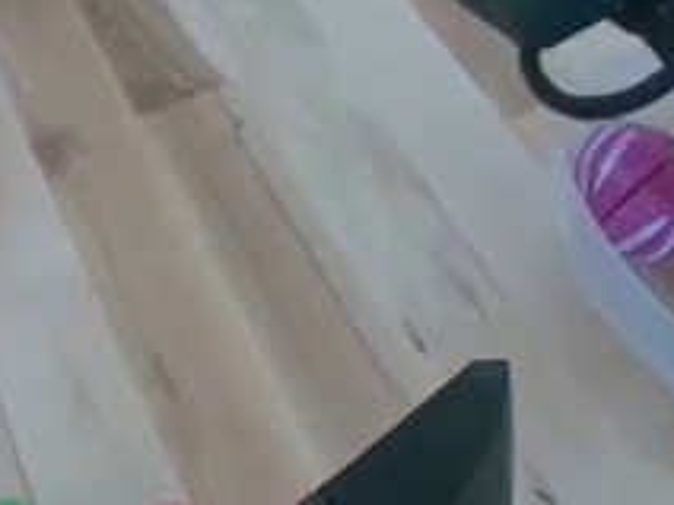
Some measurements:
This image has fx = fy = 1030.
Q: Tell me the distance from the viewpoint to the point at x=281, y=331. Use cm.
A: 39.8 cm
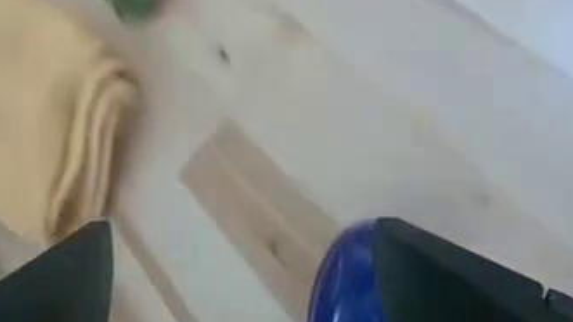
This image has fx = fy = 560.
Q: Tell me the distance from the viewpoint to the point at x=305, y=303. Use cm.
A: 23.1 cm
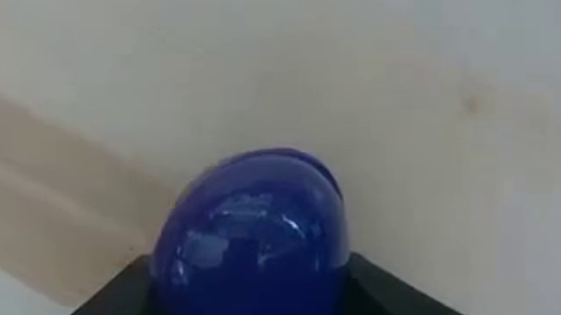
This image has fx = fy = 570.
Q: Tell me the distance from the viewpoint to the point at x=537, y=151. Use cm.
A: 12.8 cm
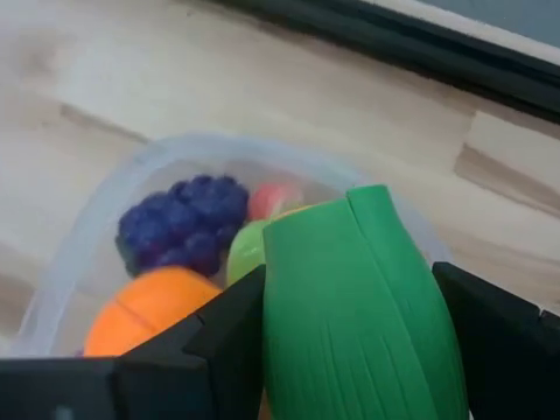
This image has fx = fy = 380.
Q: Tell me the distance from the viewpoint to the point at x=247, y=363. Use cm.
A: 7.9 cm
